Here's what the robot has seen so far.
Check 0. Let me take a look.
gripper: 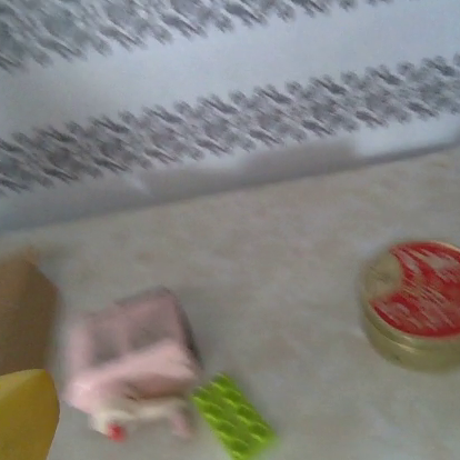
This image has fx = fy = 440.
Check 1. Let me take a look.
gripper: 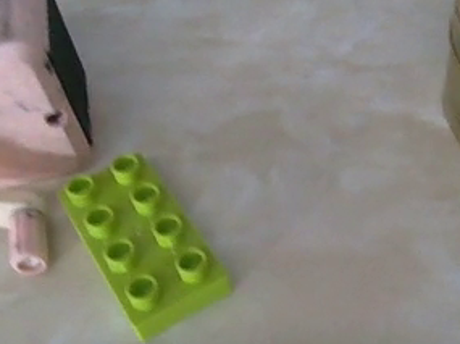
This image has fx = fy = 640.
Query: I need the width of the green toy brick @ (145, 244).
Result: 3.1 cm.
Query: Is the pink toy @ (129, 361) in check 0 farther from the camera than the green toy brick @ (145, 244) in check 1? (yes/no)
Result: Yes.
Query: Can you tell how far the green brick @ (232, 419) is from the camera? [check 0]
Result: 29.6 cm.
